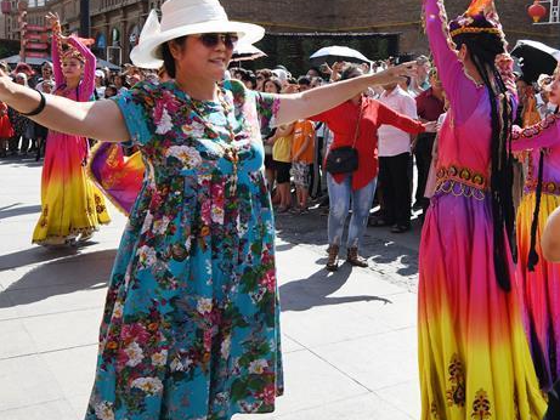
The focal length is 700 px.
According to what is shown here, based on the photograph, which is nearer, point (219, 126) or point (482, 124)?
point (219, 126)

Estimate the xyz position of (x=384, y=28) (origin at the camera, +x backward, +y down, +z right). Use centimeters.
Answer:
(-2610, -670, 384)

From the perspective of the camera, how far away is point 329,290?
20.7 feet

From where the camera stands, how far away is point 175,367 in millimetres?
2472

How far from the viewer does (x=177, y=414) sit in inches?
97.5

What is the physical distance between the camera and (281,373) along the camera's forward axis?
275cm

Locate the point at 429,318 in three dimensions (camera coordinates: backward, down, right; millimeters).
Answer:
(-3278, 507, 693)

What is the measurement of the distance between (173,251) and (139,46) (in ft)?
2.75

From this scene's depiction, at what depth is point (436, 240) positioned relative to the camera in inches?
131

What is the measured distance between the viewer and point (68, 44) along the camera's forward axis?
7333 millimetres

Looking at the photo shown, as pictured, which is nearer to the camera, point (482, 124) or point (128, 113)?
point (128, 113)

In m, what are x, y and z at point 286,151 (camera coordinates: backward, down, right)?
(-10.66, -0.89, 0.09)

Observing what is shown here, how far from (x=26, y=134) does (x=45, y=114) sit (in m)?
16.3

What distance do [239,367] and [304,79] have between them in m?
10.1

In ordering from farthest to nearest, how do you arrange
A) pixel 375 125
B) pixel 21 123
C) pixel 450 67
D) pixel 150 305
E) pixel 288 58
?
pixel 288 58 > pixel 21 123 > pixel 375 125 > pixel 450 67 > pixel 150 305

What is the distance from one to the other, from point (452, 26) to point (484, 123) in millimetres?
487

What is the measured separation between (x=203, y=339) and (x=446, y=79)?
5.53 ft

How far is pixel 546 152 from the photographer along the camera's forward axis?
4.26 m

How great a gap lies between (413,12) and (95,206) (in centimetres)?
1973

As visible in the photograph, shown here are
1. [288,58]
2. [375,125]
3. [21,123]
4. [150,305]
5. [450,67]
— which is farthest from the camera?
[288,58]

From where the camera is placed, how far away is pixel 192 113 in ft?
8.23

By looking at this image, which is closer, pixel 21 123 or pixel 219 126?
pixel 219 126

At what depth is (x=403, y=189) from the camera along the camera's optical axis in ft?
30.8
